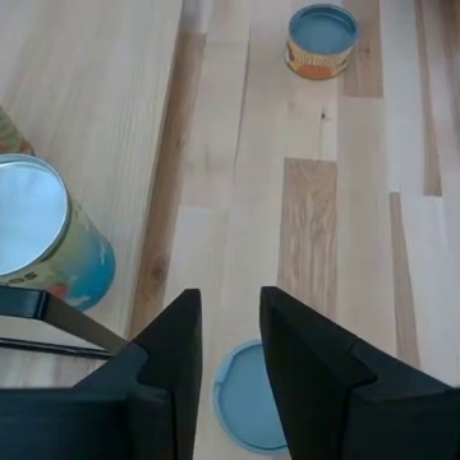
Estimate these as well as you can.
How far off is the yellow-patterned can seen at <322, 38> from the hand's fingertips, in metres? Format: JSON
Answer:
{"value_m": 0.364}
